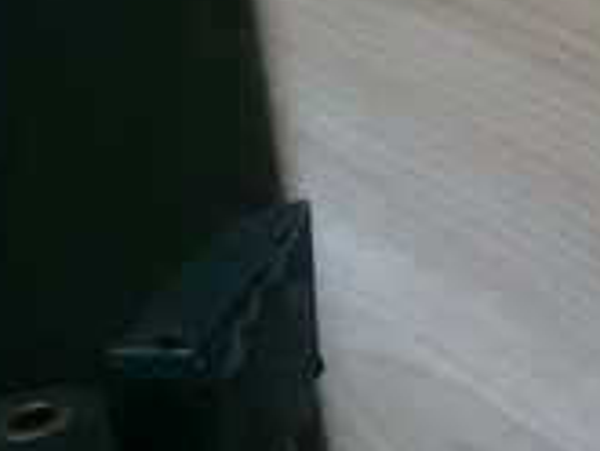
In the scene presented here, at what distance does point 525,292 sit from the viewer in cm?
19.7

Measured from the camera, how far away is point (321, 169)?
221mm

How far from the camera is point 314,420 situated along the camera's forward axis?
190mm

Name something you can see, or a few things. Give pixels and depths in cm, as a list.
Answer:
- pouch (85,132): 15.9 cm

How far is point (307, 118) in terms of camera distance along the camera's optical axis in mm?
228

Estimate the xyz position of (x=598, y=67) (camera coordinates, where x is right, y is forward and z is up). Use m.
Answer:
(0.087, 0.219, 0.047)

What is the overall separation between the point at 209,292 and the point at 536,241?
14.1cm

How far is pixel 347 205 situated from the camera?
216 mm

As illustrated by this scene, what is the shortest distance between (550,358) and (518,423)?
0.018 metres

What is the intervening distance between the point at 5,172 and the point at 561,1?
165 millimetres

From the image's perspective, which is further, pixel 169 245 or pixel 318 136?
pixel 318 136

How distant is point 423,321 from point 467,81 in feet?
0.238

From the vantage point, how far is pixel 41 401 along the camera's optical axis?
75mm

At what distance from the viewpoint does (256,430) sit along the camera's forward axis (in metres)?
0.081

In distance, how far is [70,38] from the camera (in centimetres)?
16.3

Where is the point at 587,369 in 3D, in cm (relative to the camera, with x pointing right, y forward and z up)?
(7.1, 18.7, -3.6)

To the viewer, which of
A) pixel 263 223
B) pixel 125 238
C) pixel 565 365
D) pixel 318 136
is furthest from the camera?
pixel 318 136

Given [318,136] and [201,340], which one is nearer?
[201,340]
